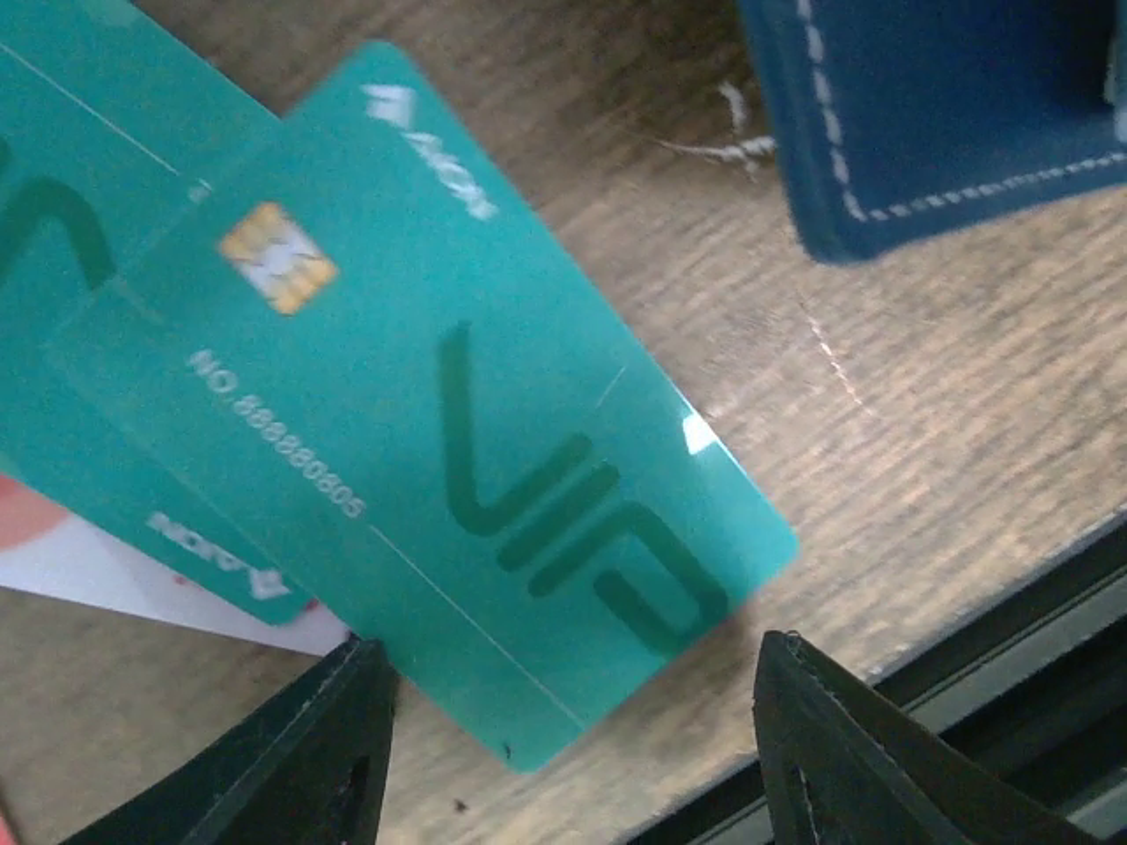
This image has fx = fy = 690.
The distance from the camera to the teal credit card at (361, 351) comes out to 8.5 cm.
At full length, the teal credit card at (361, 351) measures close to 8.6 cm.
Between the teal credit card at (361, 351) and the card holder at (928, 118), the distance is 6.4 cm.
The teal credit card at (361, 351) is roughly 5.4 cm across.
